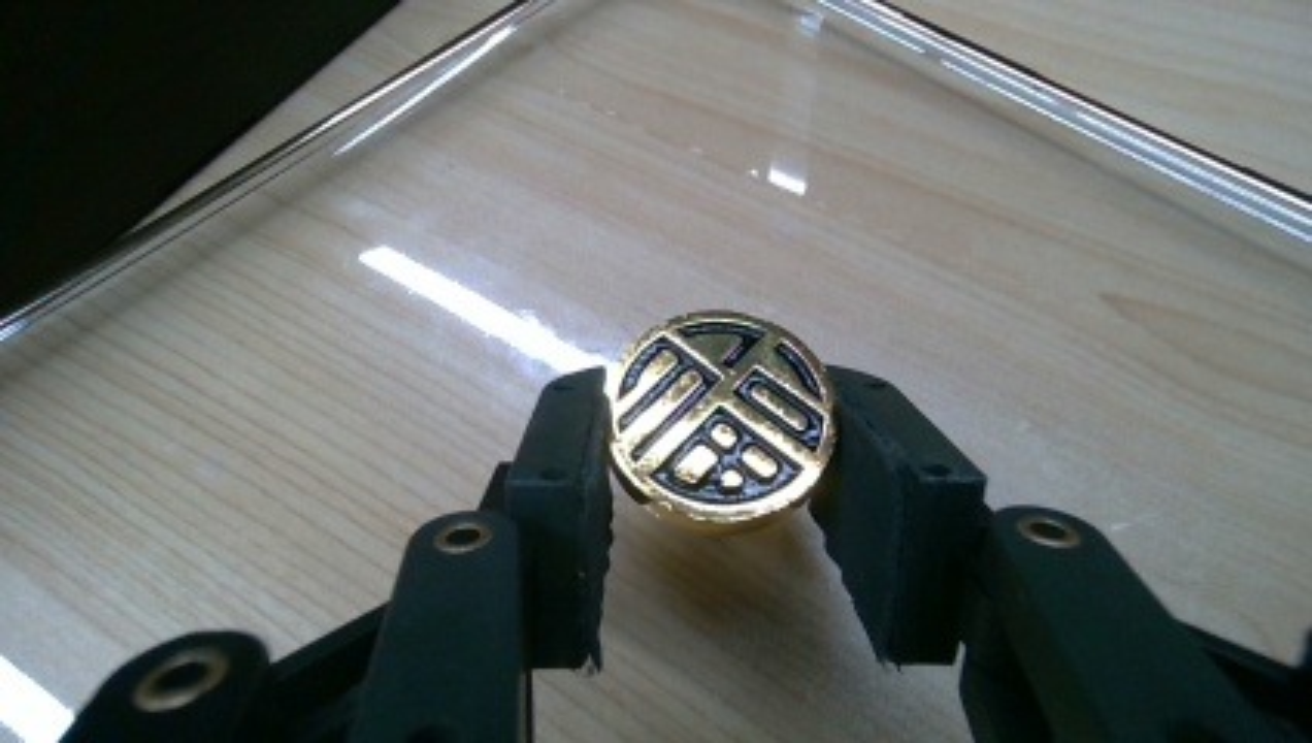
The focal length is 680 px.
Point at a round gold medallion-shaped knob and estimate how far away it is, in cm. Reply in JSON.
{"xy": [716, 385], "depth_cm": 8.3}
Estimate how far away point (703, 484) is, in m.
0.079
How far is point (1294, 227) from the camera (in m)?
0.147
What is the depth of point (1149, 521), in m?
0.119
